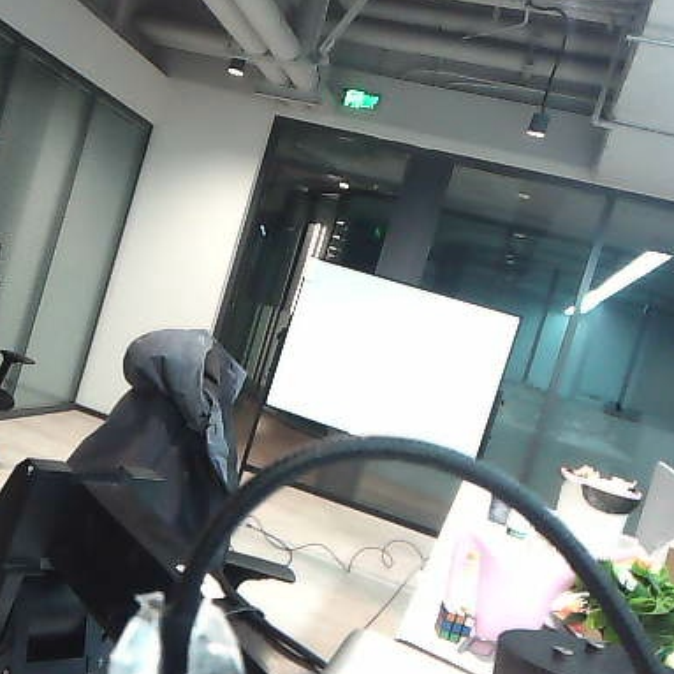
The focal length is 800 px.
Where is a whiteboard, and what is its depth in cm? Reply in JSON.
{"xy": [391, 359], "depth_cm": 301.8}
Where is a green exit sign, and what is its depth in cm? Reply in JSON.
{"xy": [361, 101], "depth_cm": 465.8}
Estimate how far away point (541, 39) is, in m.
3.891
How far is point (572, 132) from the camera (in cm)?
435.7
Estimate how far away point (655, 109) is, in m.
3.579
